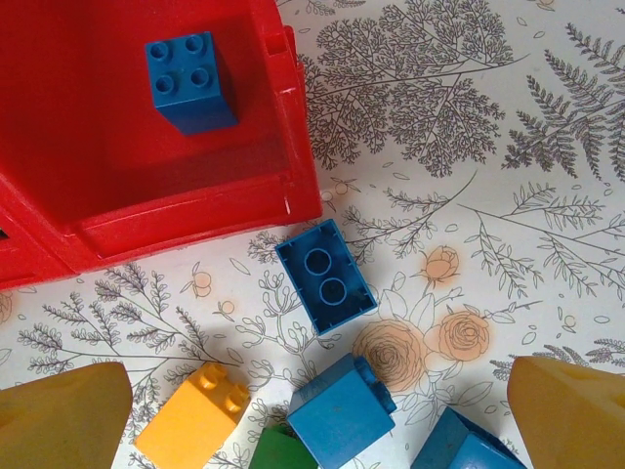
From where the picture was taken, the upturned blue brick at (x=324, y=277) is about 19.1 cm away.
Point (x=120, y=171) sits 20.9 cm from the camera.
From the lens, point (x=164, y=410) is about 17.2 cm away.
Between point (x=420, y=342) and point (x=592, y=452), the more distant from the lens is point (x=420, y=342).
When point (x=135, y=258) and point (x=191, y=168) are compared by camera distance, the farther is point (x=191, y=168).
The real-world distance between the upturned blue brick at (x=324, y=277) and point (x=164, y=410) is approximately 9.6 cm.
